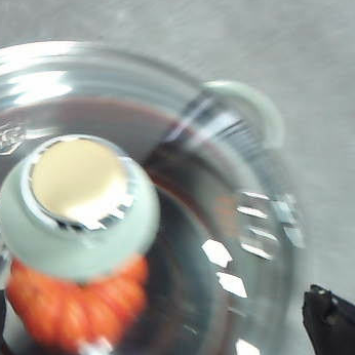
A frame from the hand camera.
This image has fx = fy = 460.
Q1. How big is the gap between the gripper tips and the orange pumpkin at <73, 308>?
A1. roughly 0.142 m

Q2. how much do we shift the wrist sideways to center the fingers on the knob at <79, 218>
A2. left by 0.031 m

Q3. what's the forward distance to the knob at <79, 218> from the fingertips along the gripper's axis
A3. roughly 0.059 m

